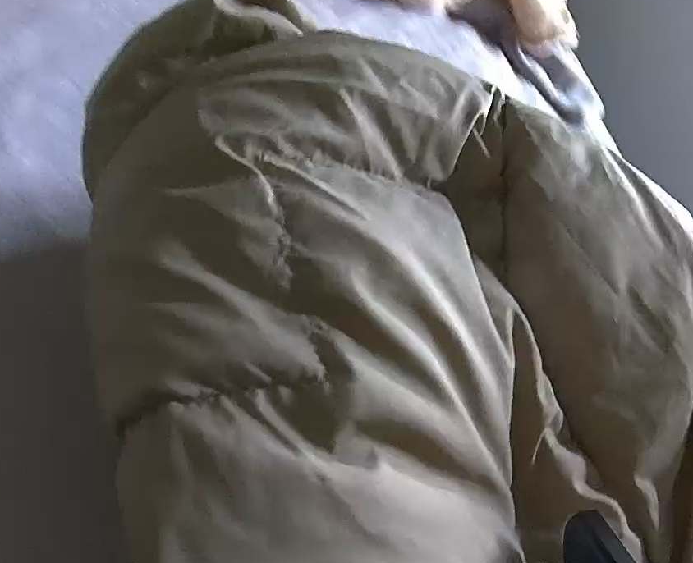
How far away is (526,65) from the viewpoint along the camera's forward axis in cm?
57.9

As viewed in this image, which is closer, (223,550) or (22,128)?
(223,550)

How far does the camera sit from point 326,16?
45.1cm

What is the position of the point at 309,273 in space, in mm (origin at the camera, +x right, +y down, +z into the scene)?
(-7, -1, 89)

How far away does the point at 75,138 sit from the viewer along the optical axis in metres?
0.261

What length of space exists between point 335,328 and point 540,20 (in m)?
0.623

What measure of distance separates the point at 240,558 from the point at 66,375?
0.177 meters

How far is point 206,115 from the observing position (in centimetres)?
10.2

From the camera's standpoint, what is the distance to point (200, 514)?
6.9cm

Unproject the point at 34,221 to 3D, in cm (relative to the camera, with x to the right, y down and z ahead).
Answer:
(-16.3, -3.8, 22.9)

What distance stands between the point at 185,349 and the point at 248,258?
0.020 m

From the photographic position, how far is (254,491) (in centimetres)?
7.0

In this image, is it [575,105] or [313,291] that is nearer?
[313,291]

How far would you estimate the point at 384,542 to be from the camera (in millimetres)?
68

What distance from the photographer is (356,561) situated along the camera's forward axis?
0.065 m

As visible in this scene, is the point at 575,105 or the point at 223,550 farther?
the point at 575,105

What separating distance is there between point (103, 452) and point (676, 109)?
1239 mm
